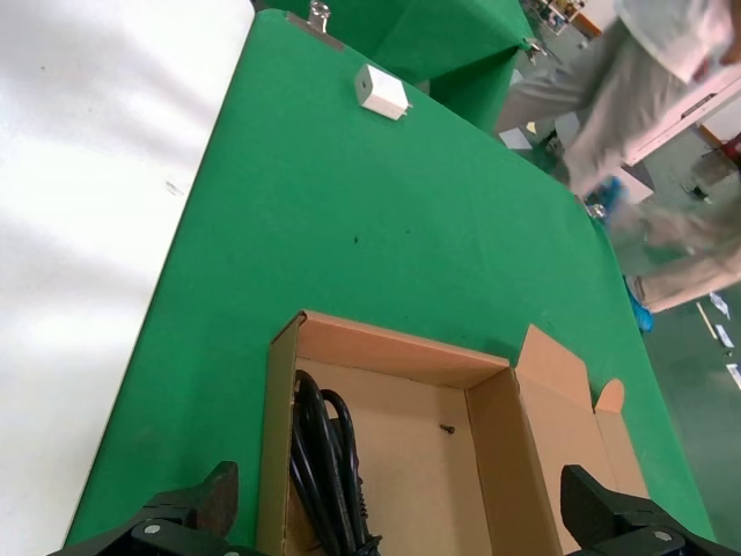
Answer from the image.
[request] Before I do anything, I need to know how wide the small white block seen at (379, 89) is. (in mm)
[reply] About 68 millimeters.
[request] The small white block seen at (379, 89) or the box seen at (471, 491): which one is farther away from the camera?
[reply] It would be the small white block.
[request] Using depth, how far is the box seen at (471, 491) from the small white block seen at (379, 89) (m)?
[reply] Around 0.415 meters.
